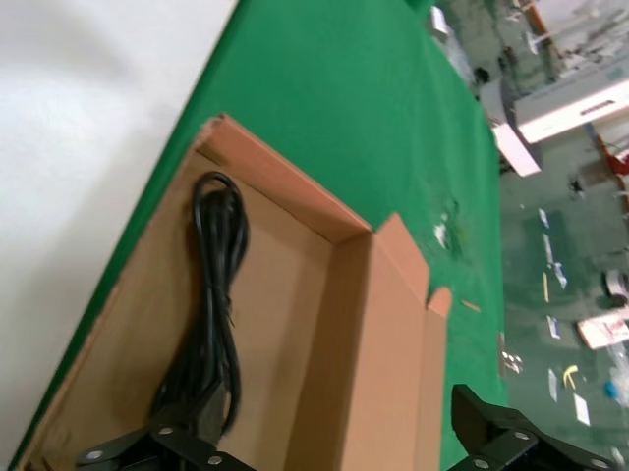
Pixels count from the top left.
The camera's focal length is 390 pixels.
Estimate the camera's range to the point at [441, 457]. The range from the camera to the point at [441, 457] is 0.445 m.
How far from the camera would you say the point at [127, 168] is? The camera sees the point at [127, 168] at a depth of 0.271 m.
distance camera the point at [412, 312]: The distance between the lens and the point at [412, 312] is 0.448 m.
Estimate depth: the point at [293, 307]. The photo places the point at [293, 307] at a depth of 0.348 m.
